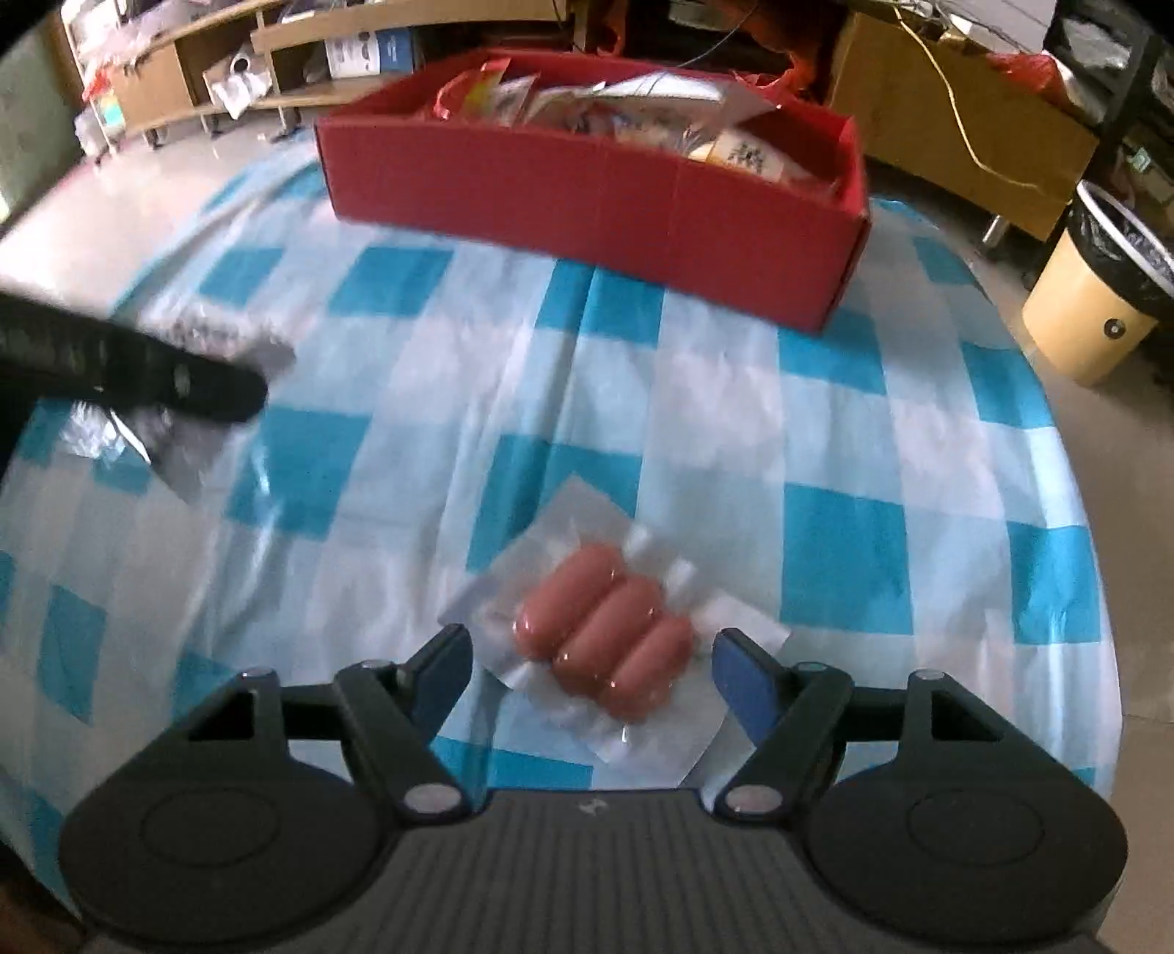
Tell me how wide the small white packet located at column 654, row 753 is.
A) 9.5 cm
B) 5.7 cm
A) 9.5 cm
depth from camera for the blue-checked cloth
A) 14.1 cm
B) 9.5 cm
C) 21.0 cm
C) 21.0 cm
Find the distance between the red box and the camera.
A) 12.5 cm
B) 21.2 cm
B) 21.2 cm
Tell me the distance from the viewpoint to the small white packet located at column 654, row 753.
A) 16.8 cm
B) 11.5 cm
A) 16.8 cm
